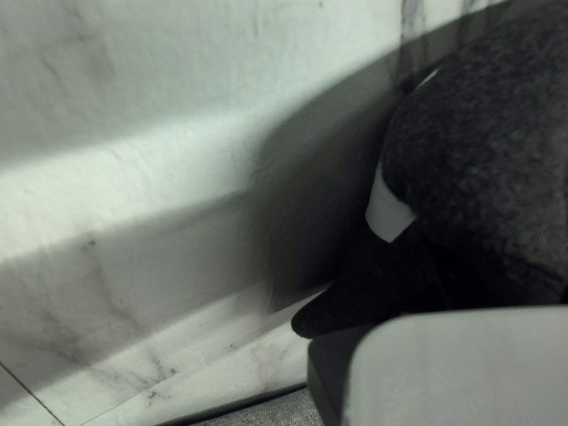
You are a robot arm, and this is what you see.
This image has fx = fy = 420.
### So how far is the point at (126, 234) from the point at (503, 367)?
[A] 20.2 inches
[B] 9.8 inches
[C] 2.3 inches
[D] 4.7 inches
D

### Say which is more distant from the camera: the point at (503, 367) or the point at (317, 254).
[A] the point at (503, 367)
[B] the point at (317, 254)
B

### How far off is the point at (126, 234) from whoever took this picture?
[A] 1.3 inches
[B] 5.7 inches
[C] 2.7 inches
B

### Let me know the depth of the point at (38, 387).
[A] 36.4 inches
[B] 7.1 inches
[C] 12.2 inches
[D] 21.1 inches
B

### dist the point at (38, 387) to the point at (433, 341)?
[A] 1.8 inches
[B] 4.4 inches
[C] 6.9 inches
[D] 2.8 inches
C

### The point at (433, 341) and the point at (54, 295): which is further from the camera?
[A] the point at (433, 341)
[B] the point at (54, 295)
B

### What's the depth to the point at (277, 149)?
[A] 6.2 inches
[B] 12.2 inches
A

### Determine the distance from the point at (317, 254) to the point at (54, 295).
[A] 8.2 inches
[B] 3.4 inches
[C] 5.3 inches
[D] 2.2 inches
C

